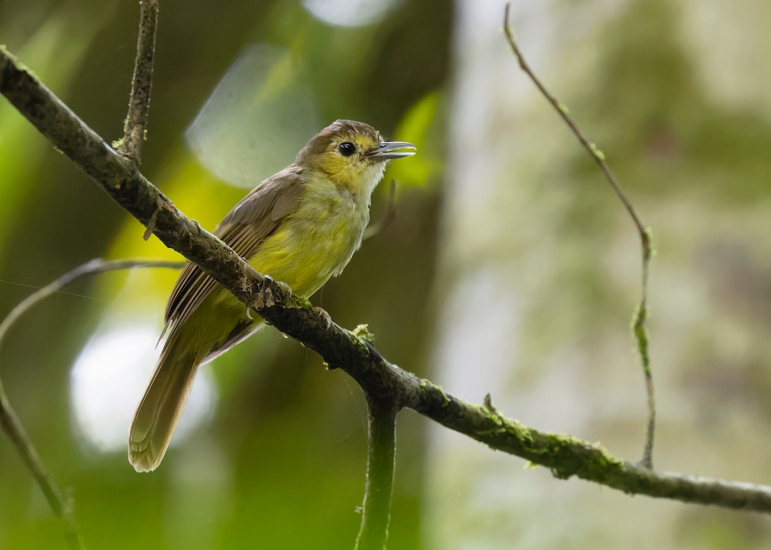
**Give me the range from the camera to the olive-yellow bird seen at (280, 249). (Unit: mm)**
410

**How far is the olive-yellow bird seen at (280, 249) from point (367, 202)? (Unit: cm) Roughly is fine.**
4

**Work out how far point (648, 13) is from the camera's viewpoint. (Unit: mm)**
526

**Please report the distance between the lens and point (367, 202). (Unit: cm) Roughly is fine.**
41

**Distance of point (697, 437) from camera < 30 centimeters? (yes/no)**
no

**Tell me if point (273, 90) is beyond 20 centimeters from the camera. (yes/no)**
yes

